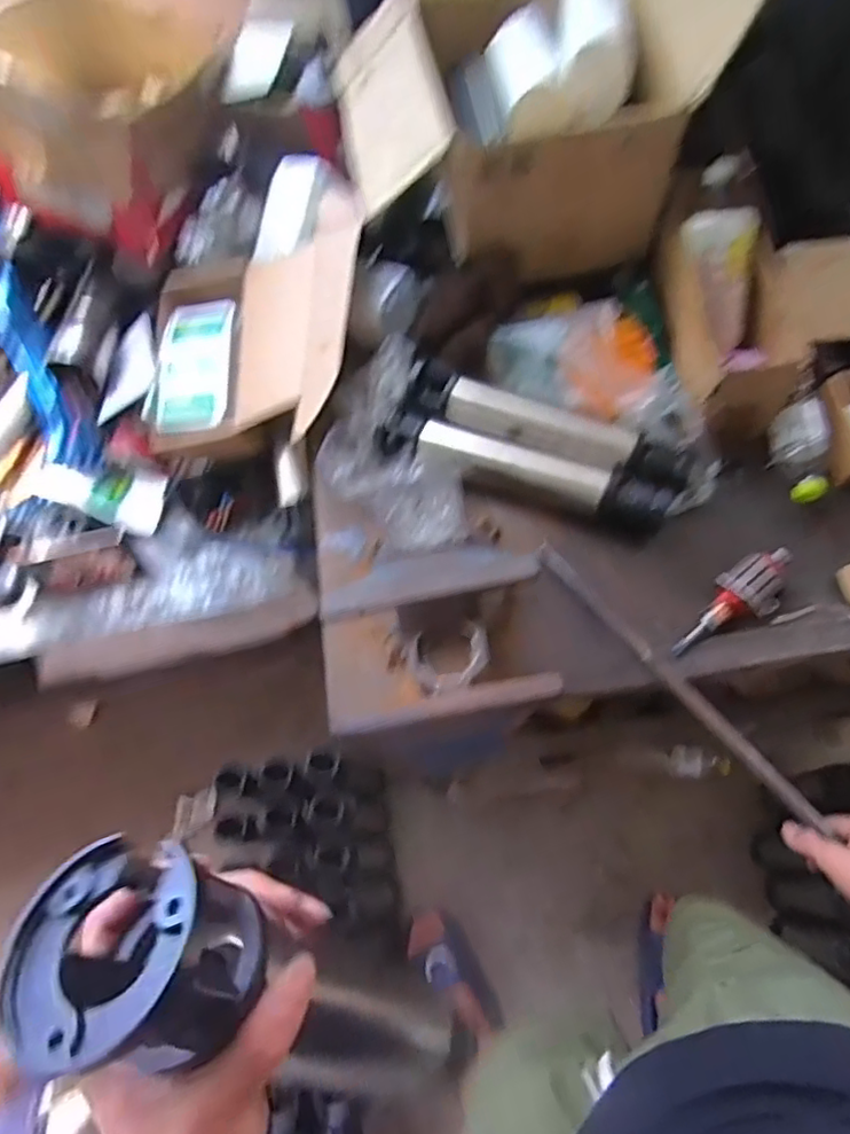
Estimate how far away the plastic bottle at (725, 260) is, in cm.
79.2
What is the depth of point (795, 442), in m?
0.806
